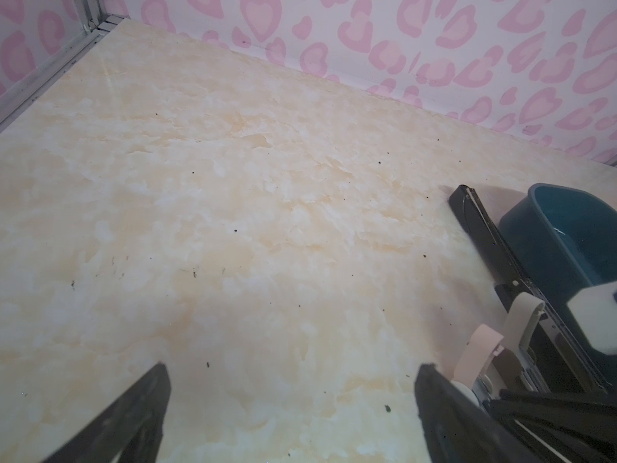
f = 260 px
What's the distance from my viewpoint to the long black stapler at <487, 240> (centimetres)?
The long black stapler at <487, 240> sits about 35.8 centimetres away.

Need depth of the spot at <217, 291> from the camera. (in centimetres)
About 23.5 centimetres from the camera.

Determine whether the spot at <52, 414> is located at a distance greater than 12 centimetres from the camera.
Yes.

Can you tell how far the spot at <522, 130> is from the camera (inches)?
25.3 inches from the camera.

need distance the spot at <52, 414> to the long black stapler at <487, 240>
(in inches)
About 18.2 inches apart.

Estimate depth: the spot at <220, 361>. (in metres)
The camera is 0.207 metres from the spot at <220, 361>.

